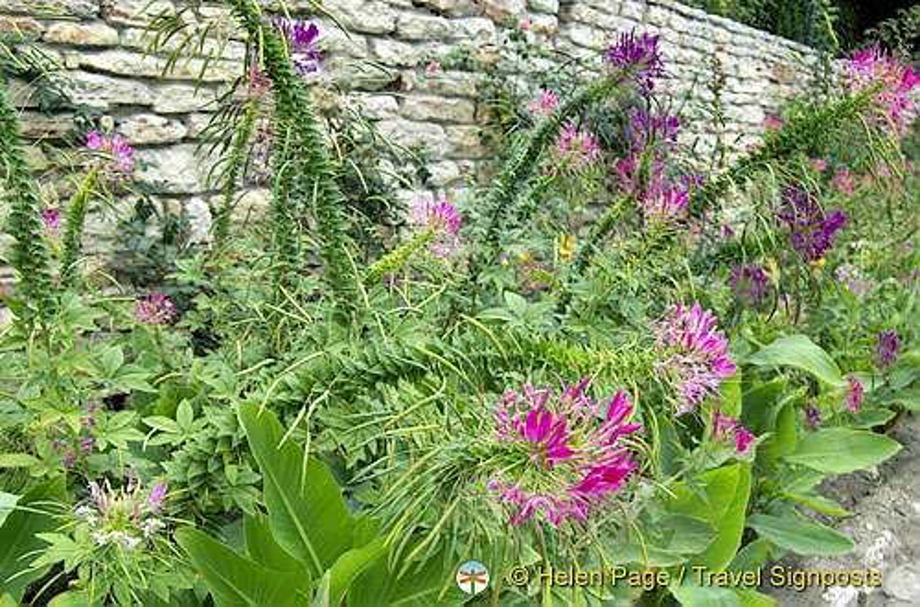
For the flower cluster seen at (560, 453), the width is 0.154 m.
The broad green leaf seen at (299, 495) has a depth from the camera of 1.129 m.
